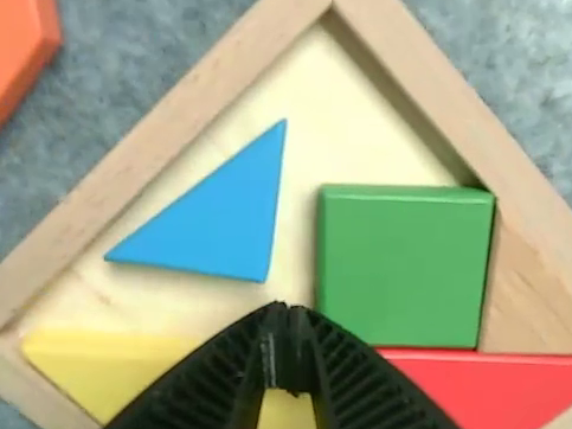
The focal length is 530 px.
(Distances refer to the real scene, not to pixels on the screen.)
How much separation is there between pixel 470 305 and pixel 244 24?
7.3cm

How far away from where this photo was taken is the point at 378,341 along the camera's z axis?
0.114 metres

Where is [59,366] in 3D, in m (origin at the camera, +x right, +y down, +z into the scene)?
(-0.049, 0.033, 0.121)

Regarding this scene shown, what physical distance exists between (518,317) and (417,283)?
0.078 feet

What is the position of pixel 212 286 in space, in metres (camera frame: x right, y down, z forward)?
(-0.016, 0.016, 0.121)

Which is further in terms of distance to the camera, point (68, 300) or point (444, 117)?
point (68, 300)

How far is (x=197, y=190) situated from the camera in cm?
11.1

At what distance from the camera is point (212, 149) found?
11.2 centimetres

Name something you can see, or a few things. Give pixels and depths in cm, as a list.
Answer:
- square wooden tray (172, 125): 10.8 cm
- blue triangle (212, 225): 11.3 cm
- yellow triangle (98, 369): 12.0 cm

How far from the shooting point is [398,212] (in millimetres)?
106

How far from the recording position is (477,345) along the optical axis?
115 mm

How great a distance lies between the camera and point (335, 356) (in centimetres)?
10.2

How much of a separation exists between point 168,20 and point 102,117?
0.024 meters

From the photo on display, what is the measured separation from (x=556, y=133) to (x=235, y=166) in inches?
2.68

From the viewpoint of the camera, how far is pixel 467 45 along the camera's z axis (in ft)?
0.349

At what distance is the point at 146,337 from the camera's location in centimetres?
12.4
